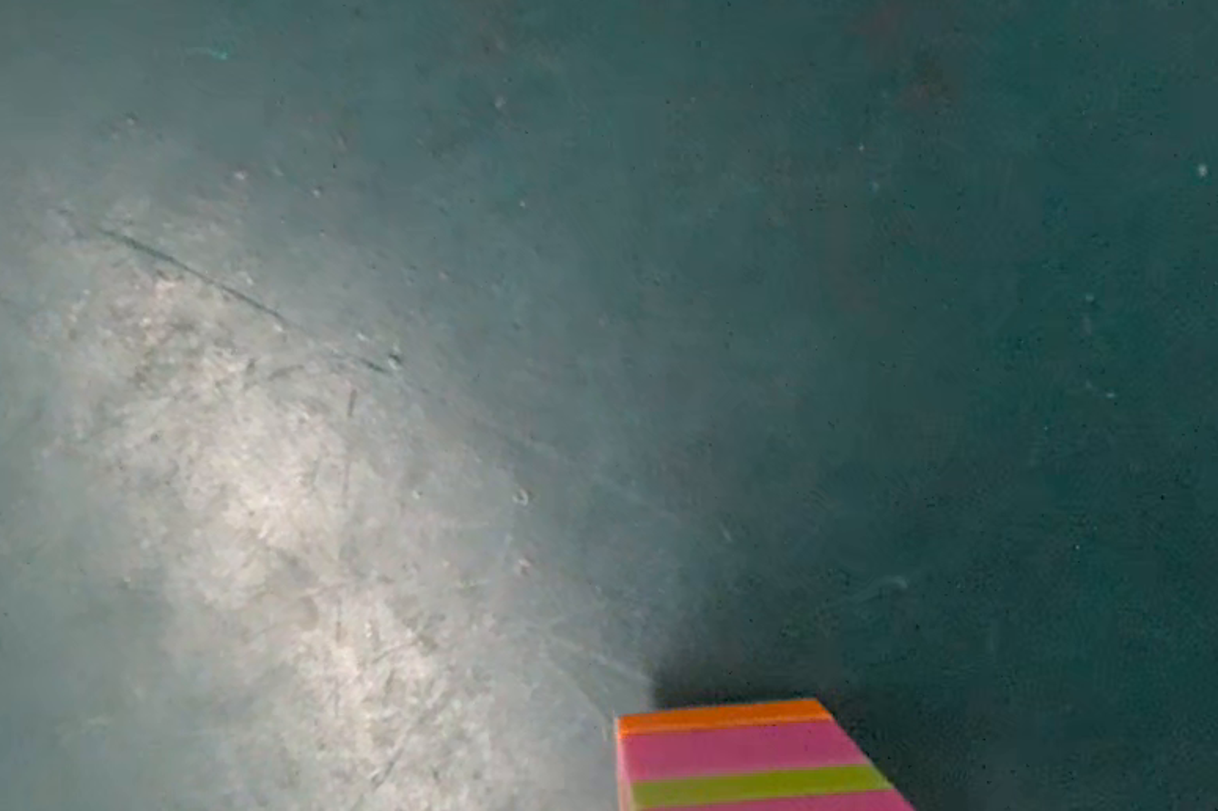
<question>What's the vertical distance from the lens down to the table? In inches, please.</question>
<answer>It's 6.7 inches up.</answer>
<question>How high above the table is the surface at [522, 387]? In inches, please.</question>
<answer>Its height is 0.0 inches.</answer>
